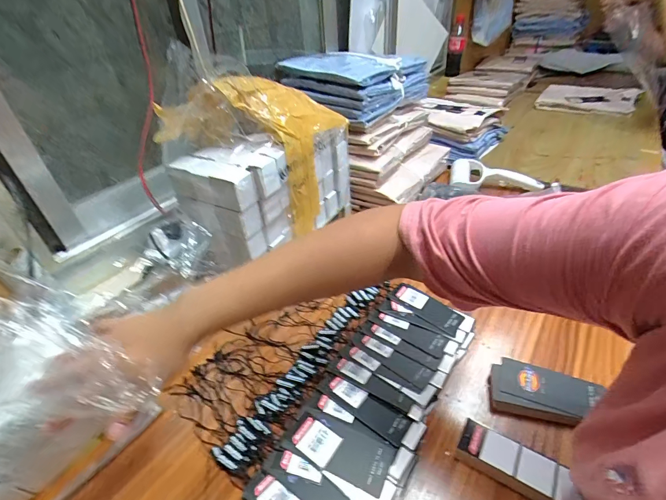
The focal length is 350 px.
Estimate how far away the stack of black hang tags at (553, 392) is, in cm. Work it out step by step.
Opposite edges: (490, 371), (598, 401)
Real size ≈ 13.1 cm
Size in the image = sqrt((598 - 490)^2 + (401 - 371)^2) = 112 px
Distance from the camera = focal length * real size / size in the image = 350 * 13.1 / 112 = 40.9 cm
